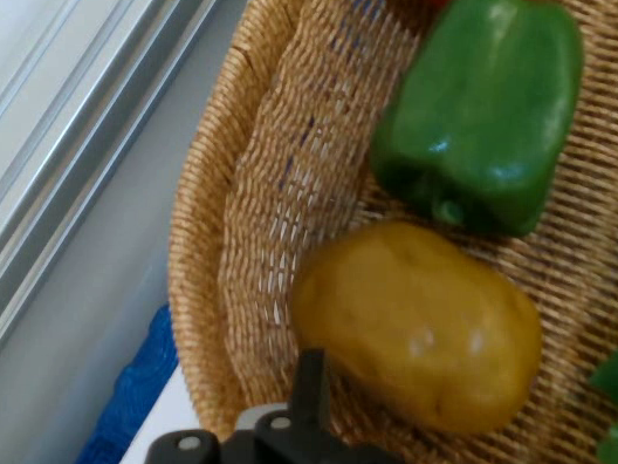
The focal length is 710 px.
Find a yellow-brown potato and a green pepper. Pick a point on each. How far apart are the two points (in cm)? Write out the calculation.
Yellow-brown potato: pixel (412, 318), depth ≈ 23.5 cm
Green pepper: pixel (472, 132), depth ≈ 23.6 cm
Gap across the image ≈ 6.5 cm
Depth gap = 23.6 - 23.5 = 0.1 cm
Total distance = √(gap across the image² + depth gap²) = √(6.5² + 0.1²) = 6.5 cm
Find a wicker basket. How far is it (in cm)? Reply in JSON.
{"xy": [276, 181], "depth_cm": 27.9}
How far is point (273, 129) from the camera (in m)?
0.27
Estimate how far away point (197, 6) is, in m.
0.42
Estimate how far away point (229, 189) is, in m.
0.26
